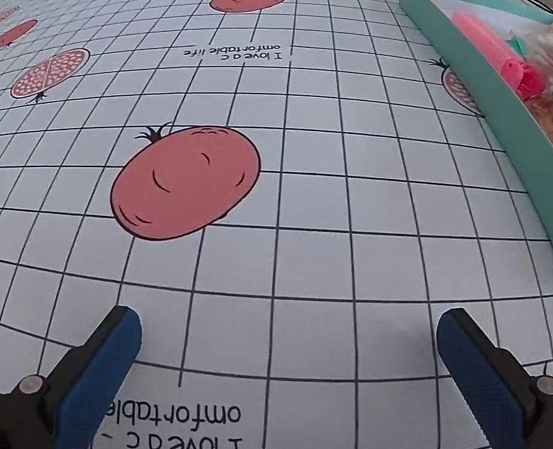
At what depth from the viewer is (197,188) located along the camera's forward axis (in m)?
0.151

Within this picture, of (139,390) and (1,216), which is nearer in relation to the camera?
(139,390)

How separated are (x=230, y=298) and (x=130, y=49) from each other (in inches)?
8.25

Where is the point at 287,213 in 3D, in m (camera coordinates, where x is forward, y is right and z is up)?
(0.144, 0.005, 0.005)

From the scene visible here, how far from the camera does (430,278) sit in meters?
0.127

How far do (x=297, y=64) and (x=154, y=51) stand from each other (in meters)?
0.105

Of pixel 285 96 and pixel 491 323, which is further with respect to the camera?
pixel 285 96

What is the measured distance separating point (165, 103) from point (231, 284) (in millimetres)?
117

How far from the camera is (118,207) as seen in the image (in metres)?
0.146

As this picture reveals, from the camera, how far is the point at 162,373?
0.355 feet

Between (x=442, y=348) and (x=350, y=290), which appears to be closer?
(x=442, y=348)

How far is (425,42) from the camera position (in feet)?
0.767

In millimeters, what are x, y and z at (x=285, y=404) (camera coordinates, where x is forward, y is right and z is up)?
(103, 3, -59)

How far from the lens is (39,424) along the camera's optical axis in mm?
51

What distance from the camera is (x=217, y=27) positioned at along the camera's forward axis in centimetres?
23.9

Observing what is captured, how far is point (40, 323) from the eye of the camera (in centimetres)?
11.5

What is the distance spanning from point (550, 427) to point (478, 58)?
20.6cm

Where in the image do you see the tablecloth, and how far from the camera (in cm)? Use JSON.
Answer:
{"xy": [232, 76], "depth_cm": 19.9}
